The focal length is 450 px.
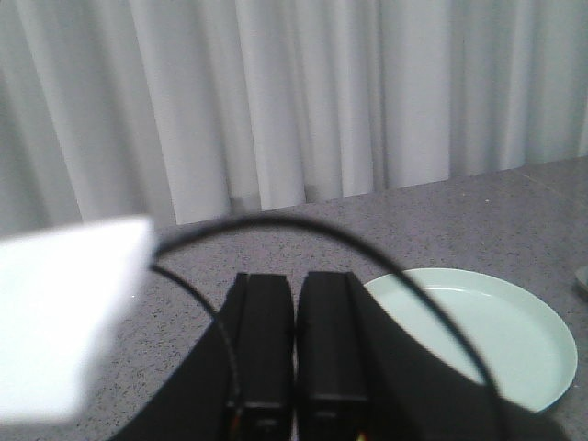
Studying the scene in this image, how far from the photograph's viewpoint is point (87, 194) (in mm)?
660

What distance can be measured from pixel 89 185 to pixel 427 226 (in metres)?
0.479

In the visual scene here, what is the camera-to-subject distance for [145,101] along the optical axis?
0.653m

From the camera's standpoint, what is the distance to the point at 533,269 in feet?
1.541

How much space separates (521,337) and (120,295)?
13.88 inches

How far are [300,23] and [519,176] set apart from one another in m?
0.406

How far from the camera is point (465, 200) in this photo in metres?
0.646

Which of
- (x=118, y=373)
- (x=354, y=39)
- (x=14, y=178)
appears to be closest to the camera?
(x=118, y=373)

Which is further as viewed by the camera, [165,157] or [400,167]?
[400,167]

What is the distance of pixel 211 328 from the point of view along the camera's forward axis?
87mm

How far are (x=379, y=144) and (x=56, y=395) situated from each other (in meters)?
0.658

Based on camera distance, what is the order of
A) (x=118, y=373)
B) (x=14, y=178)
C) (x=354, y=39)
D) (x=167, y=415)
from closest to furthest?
(x=167, y=415), (x=118, y=373), (x=354, y=39), (x=14, y=178)

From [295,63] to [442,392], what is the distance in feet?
2.087

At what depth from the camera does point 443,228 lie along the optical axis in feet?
1.898

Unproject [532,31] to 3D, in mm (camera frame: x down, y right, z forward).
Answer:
(-242, 342, 653)

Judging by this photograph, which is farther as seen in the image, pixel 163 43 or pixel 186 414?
pixel 163 43

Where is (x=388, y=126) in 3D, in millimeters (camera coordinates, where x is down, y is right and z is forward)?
(-117, 148, 714)

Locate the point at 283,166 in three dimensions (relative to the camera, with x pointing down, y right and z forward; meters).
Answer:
(-0.051, -0.017, 0.682)

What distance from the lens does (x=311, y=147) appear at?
71.5 cm

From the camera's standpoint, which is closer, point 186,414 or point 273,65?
point 186,414

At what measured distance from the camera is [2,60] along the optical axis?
61.1 cm

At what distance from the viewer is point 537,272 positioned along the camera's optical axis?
0.465 meters
